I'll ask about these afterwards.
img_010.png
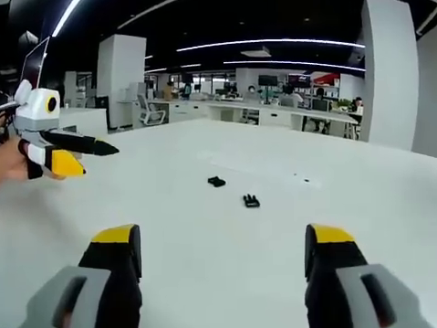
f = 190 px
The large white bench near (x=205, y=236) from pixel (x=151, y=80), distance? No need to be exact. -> around 575 centimetres
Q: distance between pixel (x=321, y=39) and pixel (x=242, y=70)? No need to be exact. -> around 225 centimetres
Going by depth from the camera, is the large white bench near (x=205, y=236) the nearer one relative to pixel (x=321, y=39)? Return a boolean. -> true
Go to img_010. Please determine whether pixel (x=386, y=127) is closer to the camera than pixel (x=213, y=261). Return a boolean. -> false
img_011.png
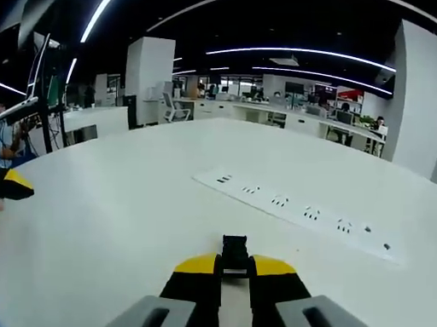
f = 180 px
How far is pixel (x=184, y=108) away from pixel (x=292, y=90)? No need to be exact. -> around 309 centimetres
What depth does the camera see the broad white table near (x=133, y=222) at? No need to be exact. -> around 17 centimetres
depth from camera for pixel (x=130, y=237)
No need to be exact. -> around 15 centimetres
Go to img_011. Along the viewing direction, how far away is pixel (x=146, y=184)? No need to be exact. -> around 25 centimetres
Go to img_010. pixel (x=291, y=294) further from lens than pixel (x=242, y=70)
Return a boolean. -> false
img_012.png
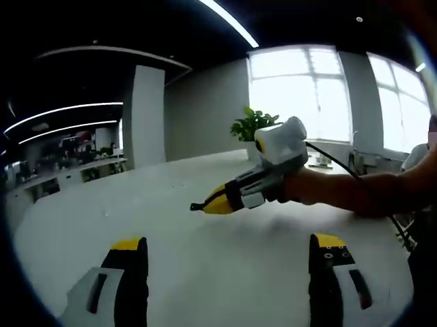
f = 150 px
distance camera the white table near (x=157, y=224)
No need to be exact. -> around 24 centimetres
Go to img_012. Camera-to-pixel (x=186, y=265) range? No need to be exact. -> around 15 centimetres
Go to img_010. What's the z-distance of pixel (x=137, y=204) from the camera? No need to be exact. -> around 27 centimetres
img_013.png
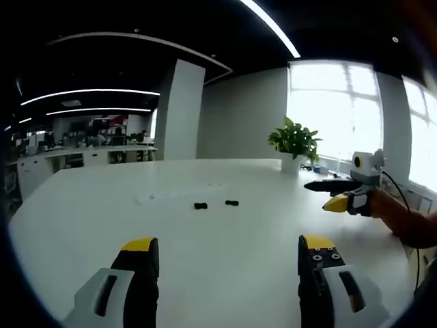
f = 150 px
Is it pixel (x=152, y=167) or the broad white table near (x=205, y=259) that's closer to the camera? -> the broad white table near (x=205, y=259)
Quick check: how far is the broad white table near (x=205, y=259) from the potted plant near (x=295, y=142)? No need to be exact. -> around 83 centimetres
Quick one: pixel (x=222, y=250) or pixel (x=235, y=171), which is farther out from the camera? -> pixel (x=235, y=171)
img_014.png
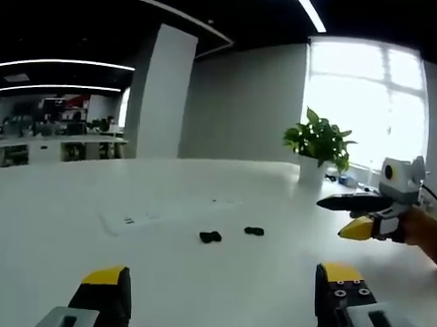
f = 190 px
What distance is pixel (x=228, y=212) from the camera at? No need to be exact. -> around 37 centimetres
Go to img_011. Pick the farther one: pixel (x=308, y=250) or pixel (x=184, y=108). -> pixel (x=184, y=108)
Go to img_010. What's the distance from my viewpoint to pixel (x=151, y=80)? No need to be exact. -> around 501 centimetres
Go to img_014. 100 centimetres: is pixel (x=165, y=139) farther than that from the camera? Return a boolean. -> true
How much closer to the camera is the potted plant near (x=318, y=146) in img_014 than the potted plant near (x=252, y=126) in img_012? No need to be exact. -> 14 centimetres
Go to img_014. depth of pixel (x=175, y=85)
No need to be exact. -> around 257 centimetres
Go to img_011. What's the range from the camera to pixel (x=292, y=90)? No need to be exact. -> around 442 centimetres
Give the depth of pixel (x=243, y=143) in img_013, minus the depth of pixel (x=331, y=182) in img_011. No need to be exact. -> 253 centimetres
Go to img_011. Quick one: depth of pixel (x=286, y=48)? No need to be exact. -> around 372 centimetres
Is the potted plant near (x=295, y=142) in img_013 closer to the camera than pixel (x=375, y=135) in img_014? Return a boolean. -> true
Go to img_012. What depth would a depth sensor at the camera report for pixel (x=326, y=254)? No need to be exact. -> around 6 centimetres
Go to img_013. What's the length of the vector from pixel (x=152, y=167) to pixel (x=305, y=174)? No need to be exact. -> around 97 centimetres
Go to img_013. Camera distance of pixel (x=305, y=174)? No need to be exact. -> around 92 centimetres
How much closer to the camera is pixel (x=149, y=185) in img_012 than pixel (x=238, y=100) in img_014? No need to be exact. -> 237 centimetres
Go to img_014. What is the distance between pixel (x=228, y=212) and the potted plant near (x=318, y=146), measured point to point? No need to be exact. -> around 60 centimetres
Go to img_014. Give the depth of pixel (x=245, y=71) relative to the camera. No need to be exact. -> around 276 centimetres
